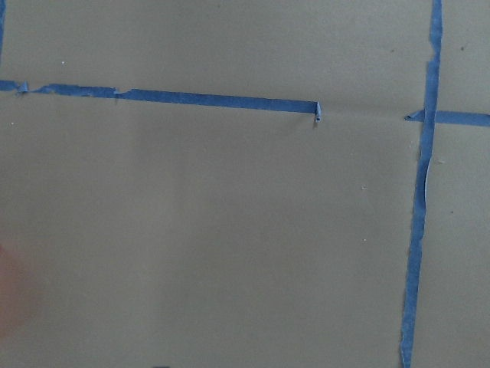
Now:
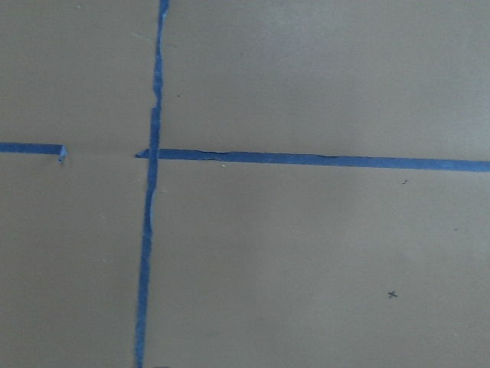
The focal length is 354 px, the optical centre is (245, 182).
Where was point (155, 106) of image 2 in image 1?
[432, 59]
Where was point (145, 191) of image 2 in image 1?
[418, 160]
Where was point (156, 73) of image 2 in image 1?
[434, 21]
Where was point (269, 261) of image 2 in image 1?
out of view
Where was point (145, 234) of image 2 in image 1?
[416, 211]
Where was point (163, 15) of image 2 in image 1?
out of view
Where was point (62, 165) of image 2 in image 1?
[316, 126]
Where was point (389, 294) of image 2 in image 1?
out of view
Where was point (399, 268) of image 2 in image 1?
out of view
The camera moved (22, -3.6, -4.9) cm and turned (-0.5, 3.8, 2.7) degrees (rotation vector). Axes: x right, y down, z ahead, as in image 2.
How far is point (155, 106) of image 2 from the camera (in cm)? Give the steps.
In image 1: (432, 59)
Lens distortion: small
Without the rotation = (432, 59) rotated by (0.5, -3.8, -2.7) degrees = (398, 52)
Disparity in x = 398 - 155 = 243 px
Pixels from centre = 398 - 245 = 153 px
Depth = (focal length · move right - pixels from centre · move ahead) / disparity = (354 · 22 - 153 · (-4.9)) / 243 = (7788 - (-749.7)) / 243 = 8537.7 / 243 = 35.1 cm
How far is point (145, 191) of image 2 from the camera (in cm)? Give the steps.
In image 1: (418, 160)
Lens distortion: small
Without the rotation = (418, 160) rotated by (0.5, -3.8, -2.7) degrees = (389, 150)
Disparity in x = 389 - 145 = 244 px
Pixels from centre = 389 - 245 = 144 px
Depth = (focal length · move right - pixels from centre · move ahead) / disparity = (354 · 22 - 144 · (-4.9)) / 244 = (7788 - (-705.6)) / 244 = 8493.6 / 244 = 34.8 cm
